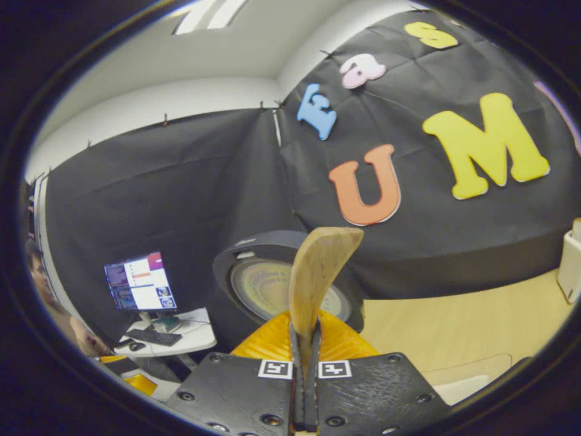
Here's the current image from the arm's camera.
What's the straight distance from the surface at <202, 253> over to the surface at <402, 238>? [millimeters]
Approx. 990 millimeters
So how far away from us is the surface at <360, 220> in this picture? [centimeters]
Approx. 77.9 centimeters
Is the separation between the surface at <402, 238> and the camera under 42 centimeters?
No
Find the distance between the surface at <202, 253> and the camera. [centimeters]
Approx. 102.6 centimeters
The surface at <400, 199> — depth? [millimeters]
Approx. 617 millimeters
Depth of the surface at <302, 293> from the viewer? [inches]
Approx. 3.8 inches
